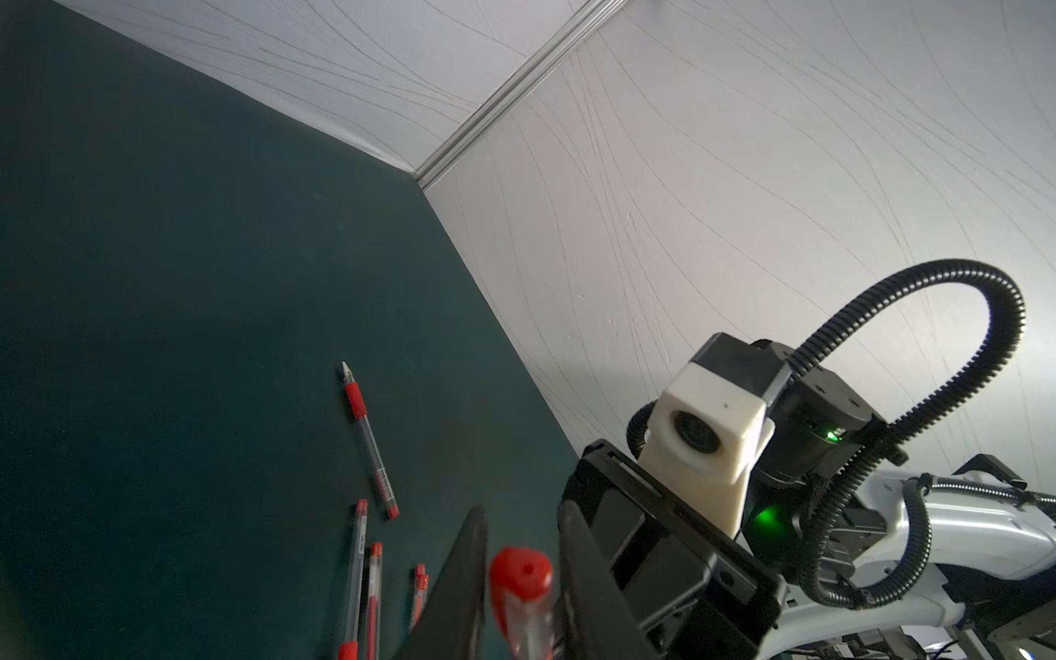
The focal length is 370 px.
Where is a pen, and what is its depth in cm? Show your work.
Pixel: (353, 392)
Opposite edges: (343, 361), (394, 517)
Size in pixels = sqrt((394 - 343)^2 + (517 - 361)^2) = 164 px
Actual size ≈ 13.5 cm
Distance from the camera = focal length * actual size / size in pixels = 370 * 13.5 / 164 = 30.5 cm
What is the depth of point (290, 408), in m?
0.28
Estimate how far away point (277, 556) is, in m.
0.23
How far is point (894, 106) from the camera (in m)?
0.57
